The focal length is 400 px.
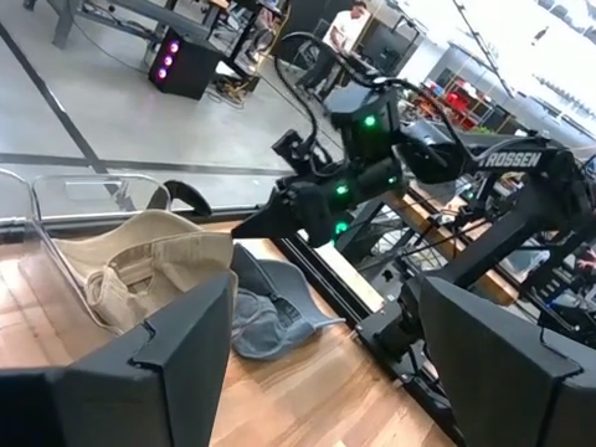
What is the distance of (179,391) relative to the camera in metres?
0.07

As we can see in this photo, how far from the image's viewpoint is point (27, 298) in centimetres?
44.3

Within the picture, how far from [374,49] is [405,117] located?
16.230 feet

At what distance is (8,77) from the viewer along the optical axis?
2408mm

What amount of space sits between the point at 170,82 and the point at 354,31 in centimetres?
235.6

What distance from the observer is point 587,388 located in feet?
0.17

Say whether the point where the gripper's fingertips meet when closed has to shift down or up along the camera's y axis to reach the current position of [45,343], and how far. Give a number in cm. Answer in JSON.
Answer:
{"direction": "down", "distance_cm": 10.4}

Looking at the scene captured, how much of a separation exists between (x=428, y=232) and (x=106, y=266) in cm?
143.8

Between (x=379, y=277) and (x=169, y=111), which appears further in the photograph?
(x=169, y=111)

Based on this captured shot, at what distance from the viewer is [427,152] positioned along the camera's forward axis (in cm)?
45.2

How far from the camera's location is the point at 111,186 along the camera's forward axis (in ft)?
1.78

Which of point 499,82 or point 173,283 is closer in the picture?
point 173,283

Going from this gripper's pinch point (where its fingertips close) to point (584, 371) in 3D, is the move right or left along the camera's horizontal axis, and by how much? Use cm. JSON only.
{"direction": "right", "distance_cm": 3.1}

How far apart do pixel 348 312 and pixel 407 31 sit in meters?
4.84

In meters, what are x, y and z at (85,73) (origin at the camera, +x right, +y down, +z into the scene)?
(-1.577, -1.108, 2.986)

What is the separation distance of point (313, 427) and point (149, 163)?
2327 mm

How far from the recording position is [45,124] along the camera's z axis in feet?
7.42

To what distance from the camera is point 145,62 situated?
3846mm

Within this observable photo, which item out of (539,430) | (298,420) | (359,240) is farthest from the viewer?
(359,240)

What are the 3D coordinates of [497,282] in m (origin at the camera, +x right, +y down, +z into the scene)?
(0.796, 0.236, 1.583)

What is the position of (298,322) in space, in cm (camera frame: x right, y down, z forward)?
(0.1, 15.3, 62.3)

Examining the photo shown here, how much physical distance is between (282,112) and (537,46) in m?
2.99

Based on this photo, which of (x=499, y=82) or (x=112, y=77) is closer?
(x=112, y=77)

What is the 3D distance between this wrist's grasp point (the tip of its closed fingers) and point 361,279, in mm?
806

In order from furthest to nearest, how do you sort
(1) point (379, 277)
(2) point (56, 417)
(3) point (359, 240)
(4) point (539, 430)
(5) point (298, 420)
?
(1) point (379, 277), (3) point (359, 240), (5) point (298, 420), (4) point (539, 430), (2) point (56, 417)

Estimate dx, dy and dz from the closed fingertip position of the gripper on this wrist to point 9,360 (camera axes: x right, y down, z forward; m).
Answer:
(-0.287, 0.111, 0.273)

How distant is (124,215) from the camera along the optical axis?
23.68 inches
